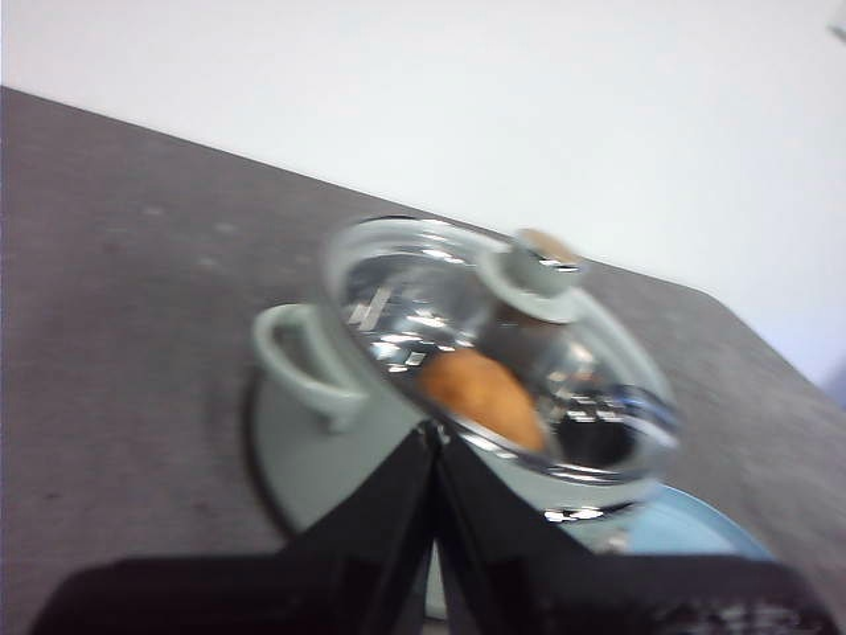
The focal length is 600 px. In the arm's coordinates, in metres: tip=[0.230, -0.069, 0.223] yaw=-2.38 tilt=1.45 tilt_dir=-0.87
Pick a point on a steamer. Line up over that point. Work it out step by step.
Steamer: at (319, 438)
Going straight down, the gripper lands: below the picture
Error right in the picture ≈ -0.007 m
Error up in the picture ≈ 0.129 m
Picture right, in the arm's axes = (cos(yaw), sin(yaw)) = (cos(-2.38), sin(-2.38)) = (-0.724, -0.690)
Picture up, in the arm's axes = (-sin(yaw), cos(yaw)) = (0.690, -0.724)
Move = error right × picture right + error up × picture up = -0.007 × (-0.724, -0.690) + 0.129 × (0.690, -0.724) = (0.094, -0.089) m
Goal = tip + move = (0.230, -0.069) + (0.094, -0.089) = (0.324, -0.158) m
Length of the move = √(0.094² + (-0.089)²) = 0.129 m
Lined up to begin with (within 0.02 m)? 0.129 ≥ 0.02, so no
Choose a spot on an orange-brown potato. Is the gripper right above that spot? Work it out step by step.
Orange-brown potato: at (483, 394)
Going straight down, the gripper lands: below the picture
Error right in the picture ≈ 0.079 m
Error up in the picture ≈ 0.190 m
Picture right, in the arm's axes = (cos(yaw), sin(yaw)) = (cos(-2.38), sin(-2.38)) = (-0.724, -0.690)
Picture up, in the arm's axes = (-sin(yaw), cos(yaw)) = (0.690, -0.724)
Move = error right × picture right + error up × picture up = 0.079 × (-0.724, -0.690) + 0.190 × (0.690, -0.724) = (0.074, -0.192) m
Goal = tip + move = (0.230, -0.069) + (0.074, -0.192) = (0.304, -0.261) m
Length of the move = √(0.074² + (-0.192)²) = 0.206 m
Lined up (within 0.02 m)? 0.206 ≥ 0.02, so no
